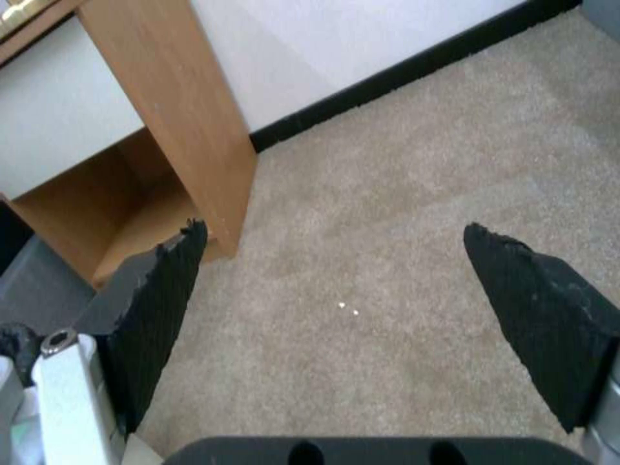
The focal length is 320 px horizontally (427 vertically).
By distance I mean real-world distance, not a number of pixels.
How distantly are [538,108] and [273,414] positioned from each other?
63.8 centimetres

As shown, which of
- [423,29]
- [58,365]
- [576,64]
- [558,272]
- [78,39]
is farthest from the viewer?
[423,29]

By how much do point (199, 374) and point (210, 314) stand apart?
4.00 inches

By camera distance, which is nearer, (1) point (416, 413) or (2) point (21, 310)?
(1) point (416, 413)

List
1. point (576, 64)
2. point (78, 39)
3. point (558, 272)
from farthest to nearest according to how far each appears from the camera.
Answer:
point (576, 64)
point (78, 39)
point (558, 272)

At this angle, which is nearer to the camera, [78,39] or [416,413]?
[416,413]

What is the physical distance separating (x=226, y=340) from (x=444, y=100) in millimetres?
624

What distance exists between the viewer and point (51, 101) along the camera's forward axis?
1.733 ft

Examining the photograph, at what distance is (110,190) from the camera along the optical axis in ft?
2.96

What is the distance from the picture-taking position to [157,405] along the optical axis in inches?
22.84

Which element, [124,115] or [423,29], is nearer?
[124,115]

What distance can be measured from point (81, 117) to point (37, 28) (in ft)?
0.38

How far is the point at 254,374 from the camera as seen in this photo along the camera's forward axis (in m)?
0.53

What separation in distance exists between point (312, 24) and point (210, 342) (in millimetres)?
595

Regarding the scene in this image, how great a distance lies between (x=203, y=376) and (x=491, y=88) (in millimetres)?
741

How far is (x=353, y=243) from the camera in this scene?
0.60m

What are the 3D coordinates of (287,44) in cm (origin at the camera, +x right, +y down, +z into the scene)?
(-5.8, -35.7, 79.0)

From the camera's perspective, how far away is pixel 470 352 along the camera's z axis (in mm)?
413

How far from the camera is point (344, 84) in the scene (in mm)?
850

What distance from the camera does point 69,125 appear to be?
0.56 m

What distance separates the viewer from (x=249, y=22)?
76.4cm

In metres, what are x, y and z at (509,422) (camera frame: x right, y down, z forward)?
(0.227, 0.161, 0.356)

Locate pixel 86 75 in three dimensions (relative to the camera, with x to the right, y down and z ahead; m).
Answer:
(-0.362, -0.192, 0.507)
